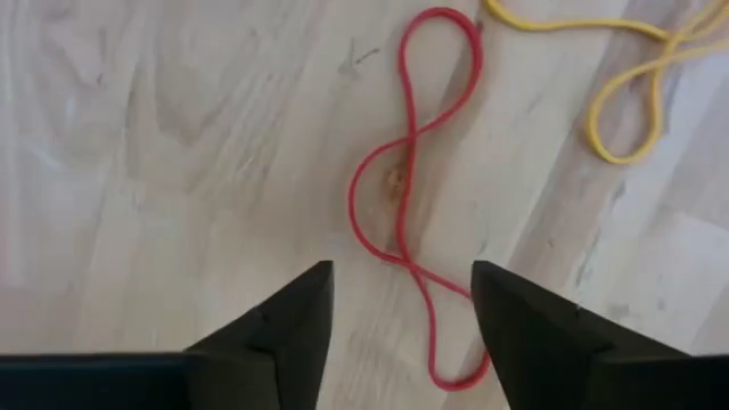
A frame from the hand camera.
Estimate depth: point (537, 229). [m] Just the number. 0.154
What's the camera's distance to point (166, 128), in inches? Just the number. 5.1
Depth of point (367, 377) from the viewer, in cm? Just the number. 16.2
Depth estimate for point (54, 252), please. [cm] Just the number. 13.3
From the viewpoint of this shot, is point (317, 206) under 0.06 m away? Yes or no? no
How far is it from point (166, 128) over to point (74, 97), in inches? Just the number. 1.1
